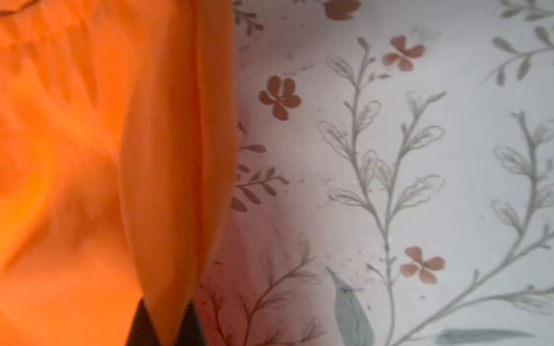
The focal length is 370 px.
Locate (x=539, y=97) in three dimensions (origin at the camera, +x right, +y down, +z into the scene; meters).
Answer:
(0.082, -0.025, 0.146)

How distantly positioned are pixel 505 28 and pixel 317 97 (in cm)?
6.2

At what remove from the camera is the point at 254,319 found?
0.635 feet

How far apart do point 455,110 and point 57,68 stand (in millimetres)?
162

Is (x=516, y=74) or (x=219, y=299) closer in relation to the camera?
(x=516, y=74)

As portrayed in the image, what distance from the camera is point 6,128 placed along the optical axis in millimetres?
160

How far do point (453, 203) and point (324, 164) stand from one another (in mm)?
45

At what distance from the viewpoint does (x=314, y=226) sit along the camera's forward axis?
6.87 inches

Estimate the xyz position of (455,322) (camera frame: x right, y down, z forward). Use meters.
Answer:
(0.063, 0.051, 0.176)

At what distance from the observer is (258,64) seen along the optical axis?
0.155 m

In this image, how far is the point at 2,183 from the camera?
0.167 m

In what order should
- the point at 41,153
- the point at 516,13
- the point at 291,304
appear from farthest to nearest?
the point at 291,304 → the point at 41,153 → the point at 516,13

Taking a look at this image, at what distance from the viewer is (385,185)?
0.164 meters

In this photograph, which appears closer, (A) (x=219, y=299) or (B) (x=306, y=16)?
(B) (x=306, y=16)

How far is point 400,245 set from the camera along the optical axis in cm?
17.0

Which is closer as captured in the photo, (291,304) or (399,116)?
(399,116)

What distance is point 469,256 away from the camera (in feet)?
0.548

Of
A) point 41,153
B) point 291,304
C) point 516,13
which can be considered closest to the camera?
point 516,13

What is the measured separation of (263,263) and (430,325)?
66mm

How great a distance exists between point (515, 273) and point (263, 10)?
127mm

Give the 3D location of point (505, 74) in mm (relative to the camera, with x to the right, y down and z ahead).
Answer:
(73, -32, 145)

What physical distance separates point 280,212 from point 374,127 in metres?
0.052

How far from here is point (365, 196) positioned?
0.167 m
